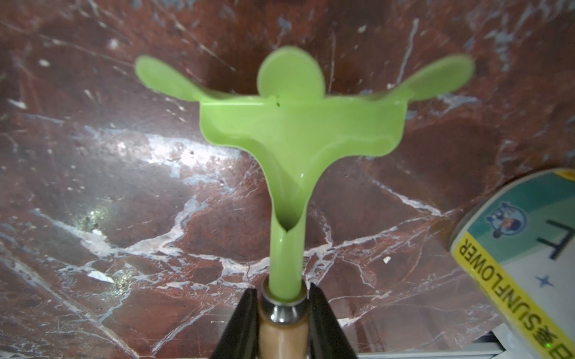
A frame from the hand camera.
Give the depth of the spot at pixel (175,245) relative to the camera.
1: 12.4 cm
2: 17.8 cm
1: 12.4 cm
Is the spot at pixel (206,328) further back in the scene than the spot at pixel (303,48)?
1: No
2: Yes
2: Yes
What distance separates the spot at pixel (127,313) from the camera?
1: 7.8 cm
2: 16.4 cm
2: 16.4 cm
